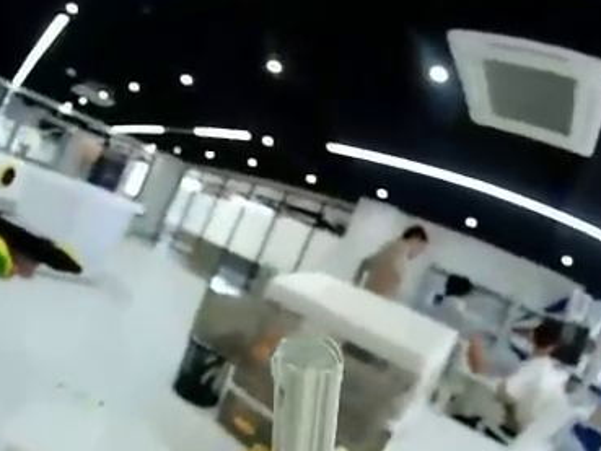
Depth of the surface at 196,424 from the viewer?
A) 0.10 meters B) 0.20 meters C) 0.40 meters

C)

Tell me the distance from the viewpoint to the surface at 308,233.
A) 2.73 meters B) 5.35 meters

B)

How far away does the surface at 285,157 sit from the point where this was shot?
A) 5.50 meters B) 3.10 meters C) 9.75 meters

A)

